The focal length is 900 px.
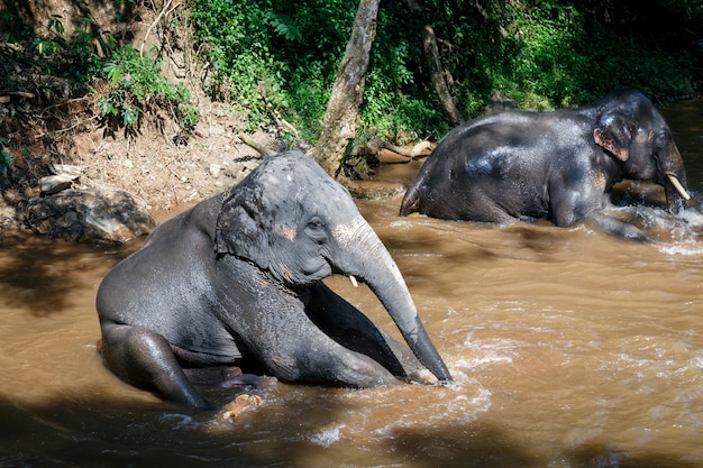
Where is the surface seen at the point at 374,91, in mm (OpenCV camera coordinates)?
(317, -1961, 12312)

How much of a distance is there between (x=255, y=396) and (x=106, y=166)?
4.96 metres

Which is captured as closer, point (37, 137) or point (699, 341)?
point (699, 341)

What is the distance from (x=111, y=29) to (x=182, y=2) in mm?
992

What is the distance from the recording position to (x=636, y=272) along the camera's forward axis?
7656 mm

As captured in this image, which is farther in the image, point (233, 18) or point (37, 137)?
point (233, 18)

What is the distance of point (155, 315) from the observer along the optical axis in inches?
216

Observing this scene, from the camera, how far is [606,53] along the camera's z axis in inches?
643

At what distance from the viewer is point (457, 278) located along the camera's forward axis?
7465 mm

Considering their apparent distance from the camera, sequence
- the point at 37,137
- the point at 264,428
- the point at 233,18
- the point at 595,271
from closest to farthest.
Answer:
the point at 264,428 → the point at 595,271 → the point at 37,137 → the point at 233,18

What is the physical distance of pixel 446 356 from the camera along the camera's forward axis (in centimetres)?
577

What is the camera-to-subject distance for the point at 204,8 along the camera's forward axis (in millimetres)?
11125

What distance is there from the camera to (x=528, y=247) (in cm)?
849

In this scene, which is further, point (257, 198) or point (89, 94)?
point (89, 94)

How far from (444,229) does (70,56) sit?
445cm

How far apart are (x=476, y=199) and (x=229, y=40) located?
3880 millimetres

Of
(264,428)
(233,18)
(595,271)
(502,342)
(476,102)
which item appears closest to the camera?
(264,428)

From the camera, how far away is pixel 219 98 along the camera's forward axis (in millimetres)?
10977

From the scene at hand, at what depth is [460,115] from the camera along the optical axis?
1283 cm

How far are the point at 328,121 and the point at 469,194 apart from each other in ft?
5.63

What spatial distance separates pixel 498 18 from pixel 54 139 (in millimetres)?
8282

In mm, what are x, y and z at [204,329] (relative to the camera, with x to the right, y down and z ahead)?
(-902, 587, 5512)

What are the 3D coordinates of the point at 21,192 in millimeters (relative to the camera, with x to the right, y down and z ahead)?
(-3223, -406, 8758)
